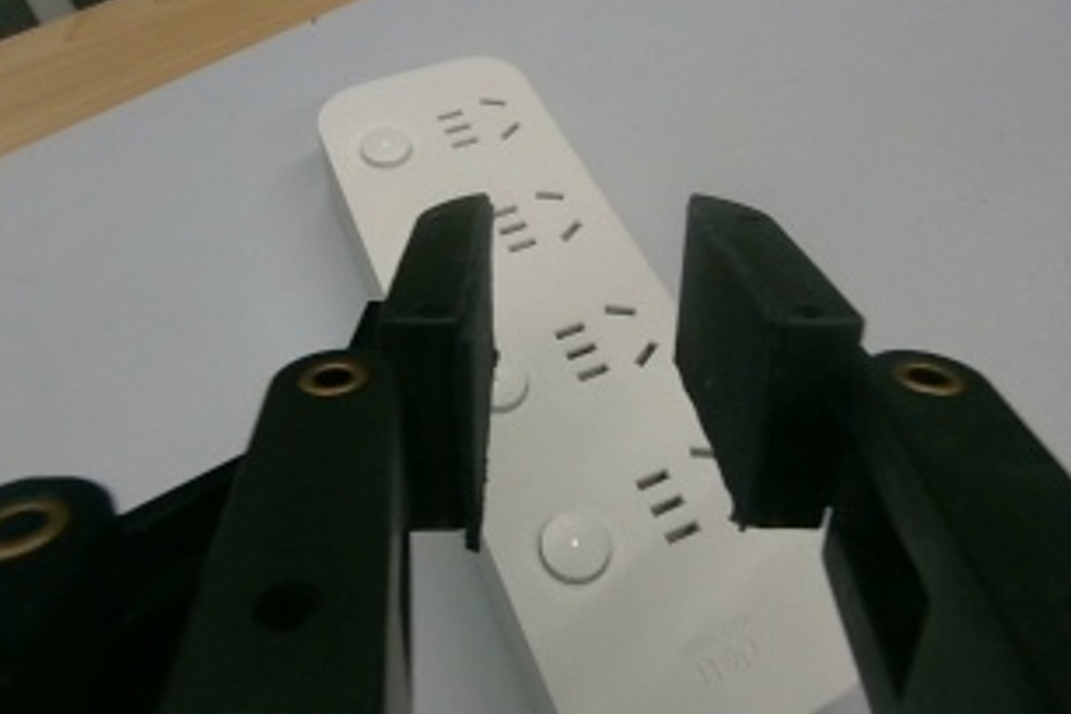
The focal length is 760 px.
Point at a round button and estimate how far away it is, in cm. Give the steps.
Location: (575, 533)
Endpoints: (540, 547), (610, 547)
Size in the image = 610 − 540 = 70 px
Actual size ≈ 1.4 cm
Distance = focal length × actual size / size in the image = 760 × 1.4 / 70 = 15.2 cm
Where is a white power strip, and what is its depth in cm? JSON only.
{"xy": [673, 607], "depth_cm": 15.2}
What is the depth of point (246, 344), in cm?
22.1
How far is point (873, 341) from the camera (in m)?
0.23
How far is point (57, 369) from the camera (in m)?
0.22
